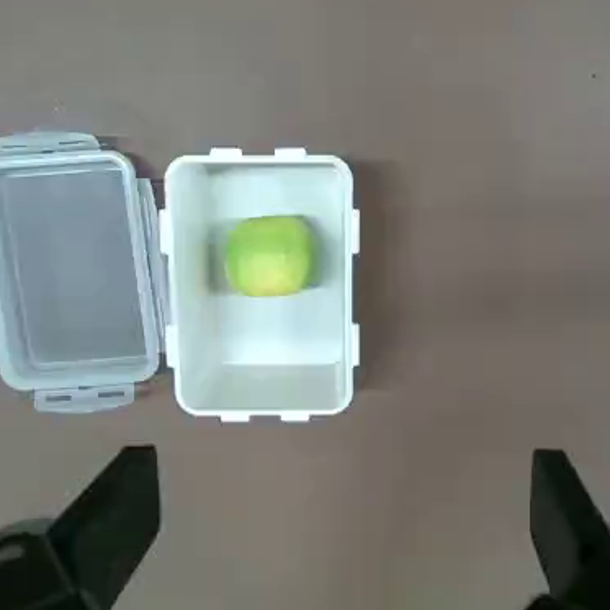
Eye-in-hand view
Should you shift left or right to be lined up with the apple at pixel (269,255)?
left
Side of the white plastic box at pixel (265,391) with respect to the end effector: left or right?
left
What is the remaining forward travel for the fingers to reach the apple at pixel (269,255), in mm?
367 mm
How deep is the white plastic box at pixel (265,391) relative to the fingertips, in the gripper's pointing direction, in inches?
16.0 in
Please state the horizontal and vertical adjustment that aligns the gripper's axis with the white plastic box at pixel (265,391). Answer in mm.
105 mm left, 128 mm down
